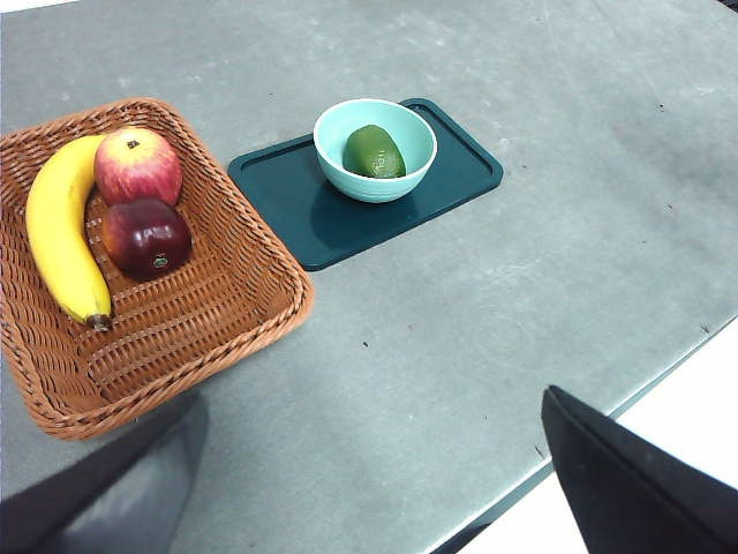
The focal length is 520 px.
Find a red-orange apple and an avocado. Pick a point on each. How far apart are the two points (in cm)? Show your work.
Red-orange apple: at (136, 165), depth ≈ 42.2 cm
Avocado: at (375, 151), depth ≈ 50.0 cm
Offset in the image plane ≈ 19.3 cm
Depth offset = 50.0 − 42.2 = 7.8 cm
Total distance = √(offset in the image plane² + depth offset²) = √(19.3² + 7.8²) = 20.8 cm
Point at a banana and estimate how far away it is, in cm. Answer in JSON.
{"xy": [58, 225], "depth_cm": 40.7}
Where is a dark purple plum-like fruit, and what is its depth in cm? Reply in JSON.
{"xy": [145, 237], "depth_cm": 40.0}
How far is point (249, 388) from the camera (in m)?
0.400
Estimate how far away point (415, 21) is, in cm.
73.9
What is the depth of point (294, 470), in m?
0.370
